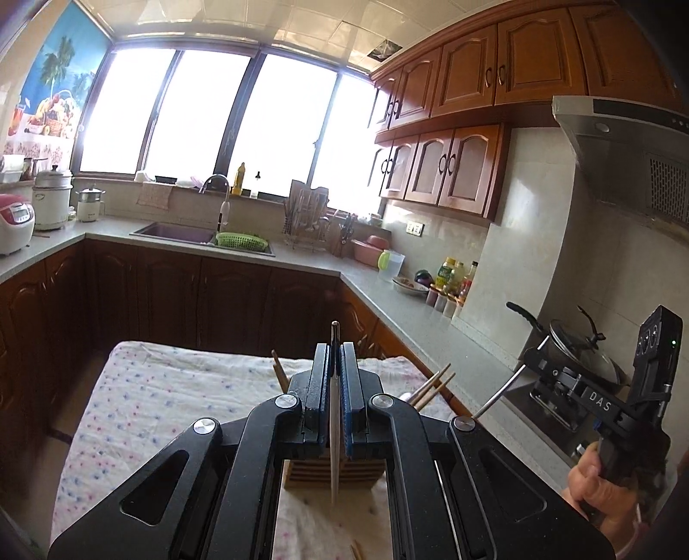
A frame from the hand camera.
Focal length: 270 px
Between the wooden slatted utensil holder @ (x=310, y=474) and the sink @ (x=181, y=233), the one lying at greater depth is the sink.
Of the two, the flowered cloth @ (x=163, y=396) and point (x=434, y=359), the one nearest the camera is the flowered cloth @ (x=163, y=396).
The z-distance from the camera to point (x=374, y=415) is 0.07m.
From the viewpoint of this photo, point (x=120, y=270) is 1.03m away.
distance from the wooden slatted utensil holder @ (x=310, y=474) to point (x=155, y=192) is roughly 1.79m
The z-distance from the camera to point (x=358, y=282) is 1.27m.
Looking through the camera, point (x=176, y=312) is about 1.19m away.
The direct distance between point (x=169, y=244) and point (x=176, y=312) works out to 0.36m.
